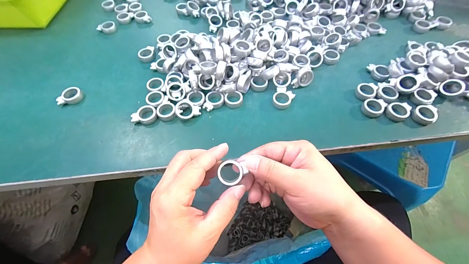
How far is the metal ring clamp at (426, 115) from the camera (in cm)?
28.1
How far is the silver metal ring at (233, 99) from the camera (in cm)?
30.2
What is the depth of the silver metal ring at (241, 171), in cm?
21.5
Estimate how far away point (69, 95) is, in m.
0.301
